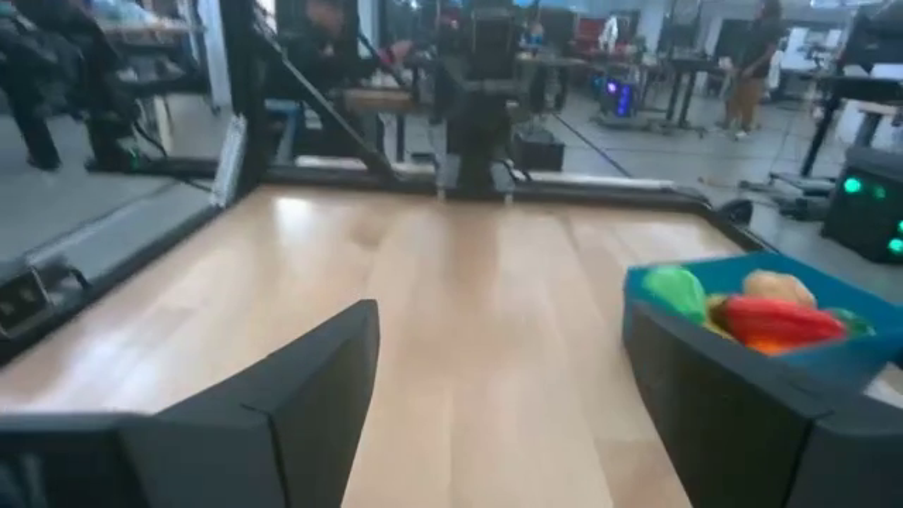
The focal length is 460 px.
[INFO] width of the red pepper at (795, 325) in scene: 33 millimetres.
[INFO] depth reading for the red pepper at (795, 325): 339 millimetres.
